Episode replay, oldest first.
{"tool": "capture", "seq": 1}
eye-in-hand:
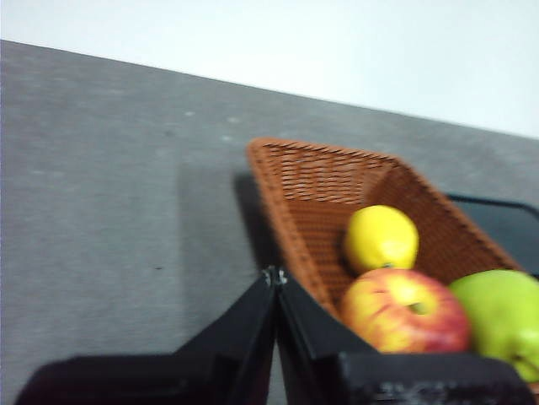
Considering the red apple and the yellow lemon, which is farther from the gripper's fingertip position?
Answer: the yellow lemon
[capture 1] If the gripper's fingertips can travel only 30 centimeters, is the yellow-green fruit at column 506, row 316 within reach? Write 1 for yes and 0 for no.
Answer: 1
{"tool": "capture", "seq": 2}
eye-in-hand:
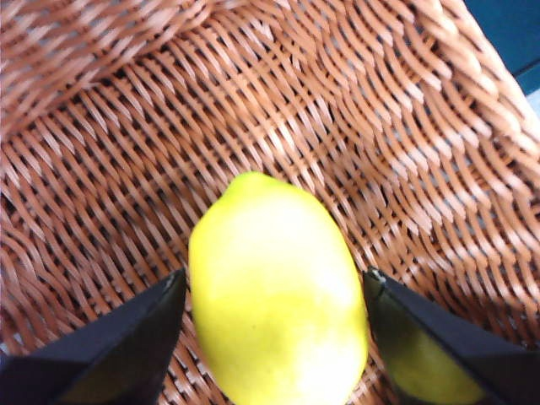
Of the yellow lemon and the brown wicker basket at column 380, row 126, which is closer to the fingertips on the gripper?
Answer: the yellow lemon
